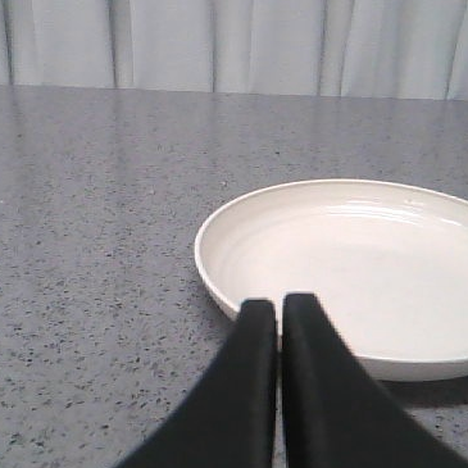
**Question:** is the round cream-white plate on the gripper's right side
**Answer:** Yes.

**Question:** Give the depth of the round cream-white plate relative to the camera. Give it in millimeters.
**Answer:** Approx. 370 millimeters.

